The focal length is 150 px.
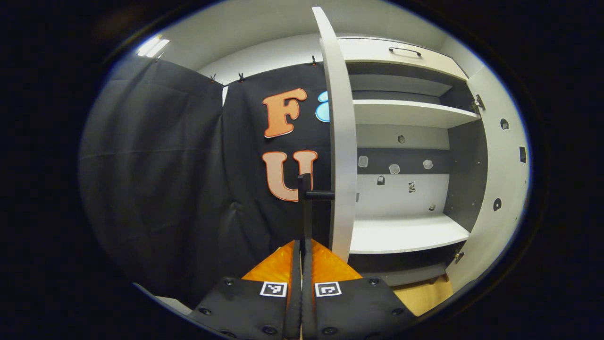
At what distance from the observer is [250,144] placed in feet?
2.164

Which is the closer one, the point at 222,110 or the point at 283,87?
the point at 283,87

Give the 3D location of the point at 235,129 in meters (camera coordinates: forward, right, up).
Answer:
(0.671, -0.328, 0.241)

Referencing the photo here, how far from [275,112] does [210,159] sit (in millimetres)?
416

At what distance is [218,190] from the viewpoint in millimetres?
688

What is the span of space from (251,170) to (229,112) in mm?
370

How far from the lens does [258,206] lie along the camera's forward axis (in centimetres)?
72.1

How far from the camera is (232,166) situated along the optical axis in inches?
28.53

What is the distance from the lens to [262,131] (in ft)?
2.063

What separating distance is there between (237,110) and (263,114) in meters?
0.171

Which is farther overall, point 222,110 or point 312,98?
point 222,110

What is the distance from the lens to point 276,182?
2.164 ft

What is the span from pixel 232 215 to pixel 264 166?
0.367 m

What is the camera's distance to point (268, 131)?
2.081 feet

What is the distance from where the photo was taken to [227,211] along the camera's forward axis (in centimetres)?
71.3

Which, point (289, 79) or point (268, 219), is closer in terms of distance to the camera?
point (289, 79)

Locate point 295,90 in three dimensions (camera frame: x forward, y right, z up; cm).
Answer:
(53.4, -2.5, 37.8)

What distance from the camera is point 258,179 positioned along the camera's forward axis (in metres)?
0.688

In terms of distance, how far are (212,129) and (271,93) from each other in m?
0.371

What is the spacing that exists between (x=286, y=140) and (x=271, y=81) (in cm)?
32.8

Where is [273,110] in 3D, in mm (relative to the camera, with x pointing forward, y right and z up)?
(595, -122, 300)
